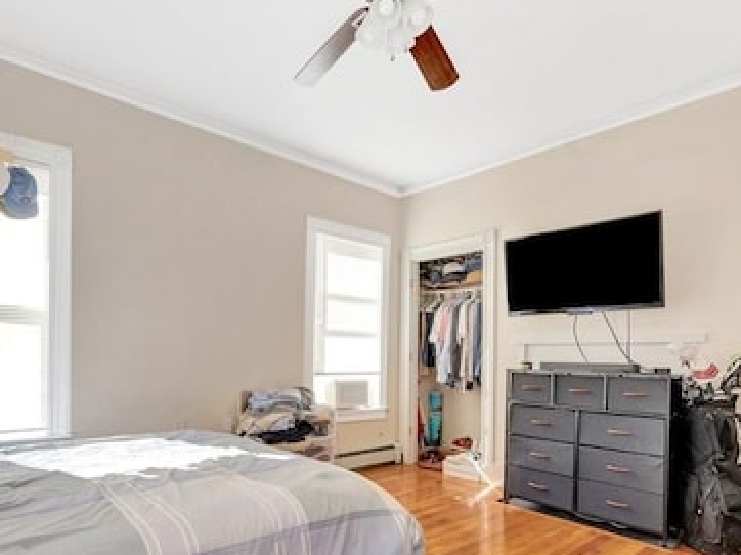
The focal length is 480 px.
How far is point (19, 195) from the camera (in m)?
2.60
